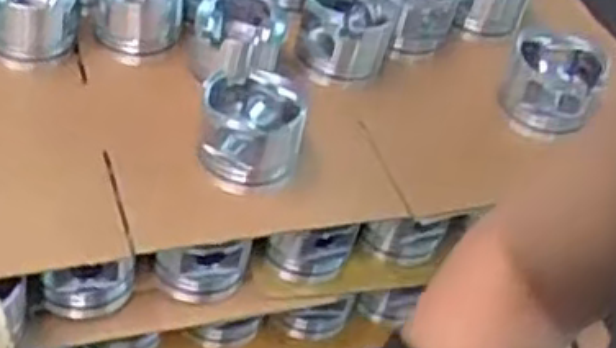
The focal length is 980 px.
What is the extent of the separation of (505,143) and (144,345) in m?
0.581

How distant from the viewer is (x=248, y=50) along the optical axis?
114.3cm

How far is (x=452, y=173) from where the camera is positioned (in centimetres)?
137.5

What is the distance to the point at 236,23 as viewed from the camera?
1.215 meters

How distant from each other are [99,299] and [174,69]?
30.4 centimetres

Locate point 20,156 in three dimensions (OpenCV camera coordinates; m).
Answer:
(-0.334, -0.020, 1.124)

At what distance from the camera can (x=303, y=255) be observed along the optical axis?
3.670ft

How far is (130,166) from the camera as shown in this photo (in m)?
1.074

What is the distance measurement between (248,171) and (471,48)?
44.0cm

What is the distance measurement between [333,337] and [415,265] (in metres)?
0.146

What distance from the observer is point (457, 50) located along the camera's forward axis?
4.415 ft

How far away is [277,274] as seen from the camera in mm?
1126

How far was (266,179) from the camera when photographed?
1.091 m

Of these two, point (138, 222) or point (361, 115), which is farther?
point (361, 115)

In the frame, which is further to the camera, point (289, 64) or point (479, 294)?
point (289, 64)

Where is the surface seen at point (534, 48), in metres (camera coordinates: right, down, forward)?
(0.287, -0.160, 1.259)

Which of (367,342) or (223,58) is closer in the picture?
(223,58)

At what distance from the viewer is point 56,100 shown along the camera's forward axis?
1126 millimetres

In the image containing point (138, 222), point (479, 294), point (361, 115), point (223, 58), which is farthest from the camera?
point (361, 115)

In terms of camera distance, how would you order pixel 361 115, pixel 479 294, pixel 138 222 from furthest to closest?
pixel 361 115 → pixel 138 222 → pixel 479 294

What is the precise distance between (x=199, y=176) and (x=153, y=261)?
11.1 centimetres

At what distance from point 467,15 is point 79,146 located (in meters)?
0.569

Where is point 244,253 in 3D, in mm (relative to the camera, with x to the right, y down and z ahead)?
(-68, 86, 1061)
